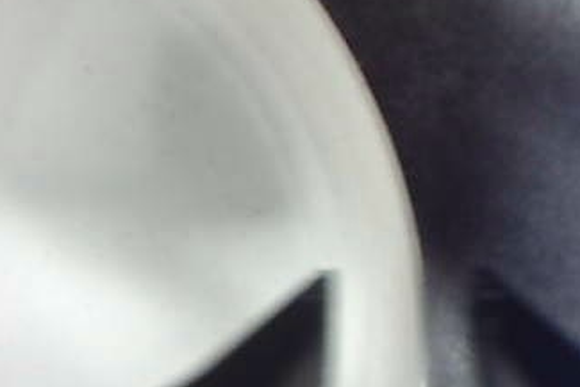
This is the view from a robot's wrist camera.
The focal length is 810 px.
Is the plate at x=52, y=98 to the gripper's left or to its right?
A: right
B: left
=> B
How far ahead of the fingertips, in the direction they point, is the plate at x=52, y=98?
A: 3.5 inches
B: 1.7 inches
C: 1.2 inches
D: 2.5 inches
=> C
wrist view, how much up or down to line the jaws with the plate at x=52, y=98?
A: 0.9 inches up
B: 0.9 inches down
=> A
